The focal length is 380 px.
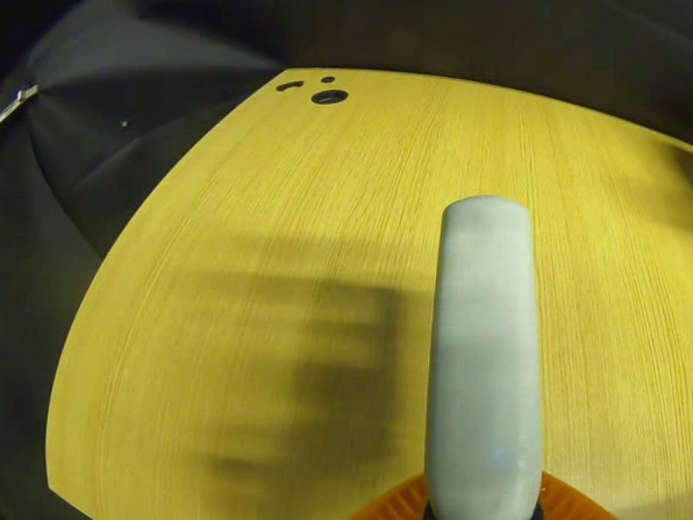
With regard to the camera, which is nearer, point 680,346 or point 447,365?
point 447,365

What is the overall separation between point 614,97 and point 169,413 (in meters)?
0.727

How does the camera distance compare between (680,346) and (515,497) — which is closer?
(515,497)

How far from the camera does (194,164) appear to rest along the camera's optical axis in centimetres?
43.2

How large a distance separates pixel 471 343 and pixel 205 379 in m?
0.225

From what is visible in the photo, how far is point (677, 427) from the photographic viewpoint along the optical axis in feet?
0.577

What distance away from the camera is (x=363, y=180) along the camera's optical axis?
0.380 metres

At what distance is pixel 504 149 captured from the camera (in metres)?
0.406

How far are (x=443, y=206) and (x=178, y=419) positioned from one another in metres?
0.313

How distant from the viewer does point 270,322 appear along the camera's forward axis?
28.3 cm

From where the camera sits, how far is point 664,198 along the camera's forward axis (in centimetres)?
34.4

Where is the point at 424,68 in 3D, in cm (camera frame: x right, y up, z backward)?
(9.5, 35.8, -52.9)

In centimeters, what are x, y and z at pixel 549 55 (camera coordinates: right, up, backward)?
(25.9, 36.5, -42.1)

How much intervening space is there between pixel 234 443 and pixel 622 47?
68.7 centimetres

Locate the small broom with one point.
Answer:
(486, 368)

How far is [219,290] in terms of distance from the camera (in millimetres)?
309

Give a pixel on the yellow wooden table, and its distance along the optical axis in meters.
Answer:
[258,287], 0.305 meters

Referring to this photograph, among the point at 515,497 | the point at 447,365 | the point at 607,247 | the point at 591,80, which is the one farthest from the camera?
the point at 591,80

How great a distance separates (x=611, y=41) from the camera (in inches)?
13.69
